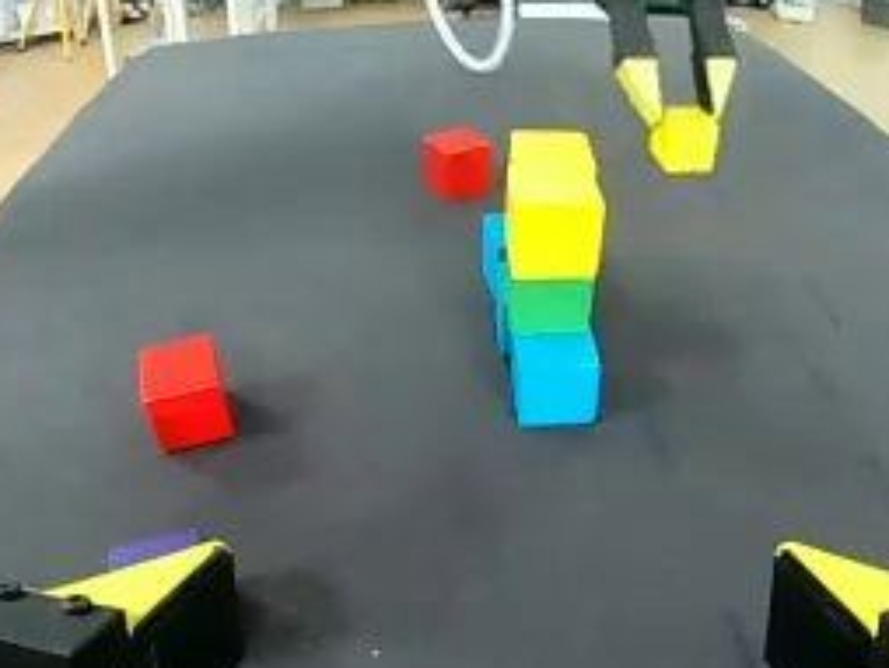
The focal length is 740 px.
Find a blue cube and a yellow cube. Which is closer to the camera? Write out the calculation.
Blue cube: pixel (558, 365), depth ≈ 27.0 cm
Yellow cube: pixel (684, 145), depth ≈ 42.9 cm
Compare the depths: 27.0 < 42.9
Closer to the camera: blue cube
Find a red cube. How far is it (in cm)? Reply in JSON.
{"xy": [183, 393], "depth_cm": 24.6}
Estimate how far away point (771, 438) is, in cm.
27.9
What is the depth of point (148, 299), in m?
0.338
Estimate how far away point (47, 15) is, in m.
3.578
